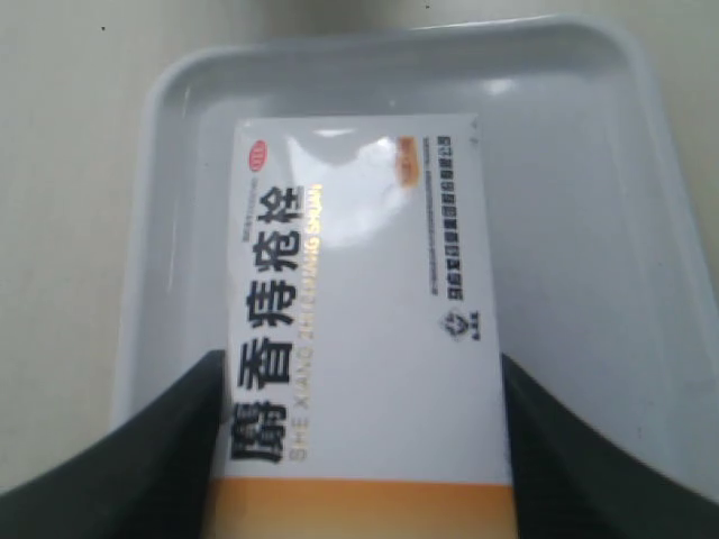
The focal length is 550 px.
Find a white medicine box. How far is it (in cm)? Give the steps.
Position in the image: (360, 326)
Edge pixels: (228, 327), (495, 327)
Span in pixels = 495 - 228 = 267 px
Real span ≈ 4.8 cm
Distance from the camera = focal length · real span / span in pixels = 550 · 4.8 / 267 = 9.9 cm
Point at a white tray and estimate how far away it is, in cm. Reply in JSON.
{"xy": [607, 225], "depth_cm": 19.4}
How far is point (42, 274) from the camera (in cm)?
20.9
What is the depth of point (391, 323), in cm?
9.8
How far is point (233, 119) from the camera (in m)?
0.222
